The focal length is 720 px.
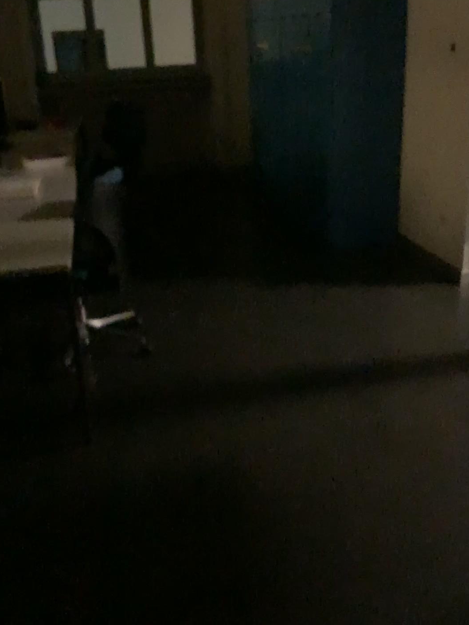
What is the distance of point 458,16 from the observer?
384 centimetres

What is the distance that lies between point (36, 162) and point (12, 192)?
1.83 ft

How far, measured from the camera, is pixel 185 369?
335 centimetres

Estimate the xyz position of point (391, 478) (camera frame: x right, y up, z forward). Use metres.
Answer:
(0.54, -0.57, 2.47)

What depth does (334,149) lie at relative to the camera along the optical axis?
4.84 m

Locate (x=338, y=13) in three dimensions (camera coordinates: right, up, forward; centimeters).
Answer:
(68, 196, 462)

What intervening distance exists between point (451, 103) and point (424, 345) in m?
1.51

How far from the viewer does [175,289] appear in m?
4.36

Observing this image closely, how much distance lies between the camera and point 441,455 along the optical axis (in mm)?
2578

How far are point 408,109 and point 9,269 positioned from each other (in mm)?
3014

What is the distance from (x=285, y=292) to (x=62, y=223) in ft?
5.23

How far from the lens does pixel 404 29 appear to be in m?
4.43

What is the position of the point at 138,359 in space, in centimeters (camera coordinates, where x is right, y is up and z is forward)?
(-46, -22, 348)

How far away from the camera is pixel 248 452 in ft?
8.79

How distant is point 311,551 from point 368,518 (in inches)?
9.4

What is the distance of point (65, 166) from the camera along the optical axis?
404cm

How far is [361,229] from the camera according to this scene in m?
4.93
